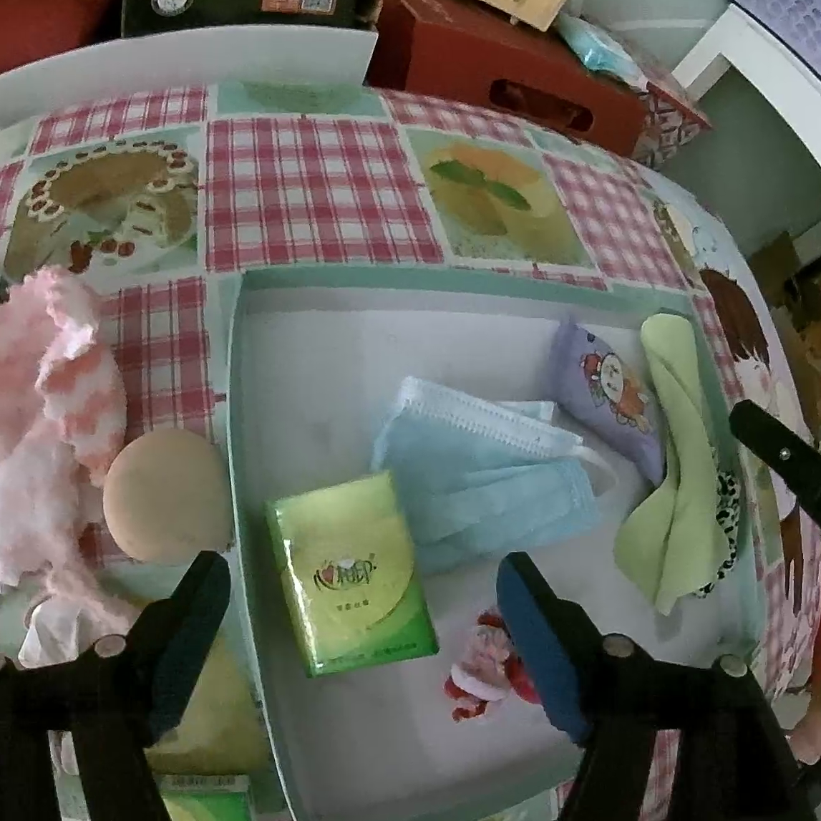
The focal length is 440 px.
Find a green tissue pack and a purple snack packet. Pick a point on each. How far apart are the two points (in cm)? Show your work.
Green tissue pack: pixel (344, 551), depth: about 13.6 cm
Purple snack packet: pixel (598, 389), depth: about 18.9 cm
Difference across the image: about 13.4 cm
Depth difference = 18.9 - 13.6 = 5.3 cm
Straight-line distance = sqrt(difference across the image^2 + depth difference^2) = sqrt(13.4^2 + 5.3^2) = 14.4 cm
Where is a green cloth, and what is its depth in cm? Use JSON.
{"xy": [670, 545], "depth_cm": 19.1}
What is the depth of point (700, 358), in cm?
26.3
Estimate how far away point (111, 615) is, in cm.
12.4
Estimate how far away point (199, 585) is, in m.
0.090
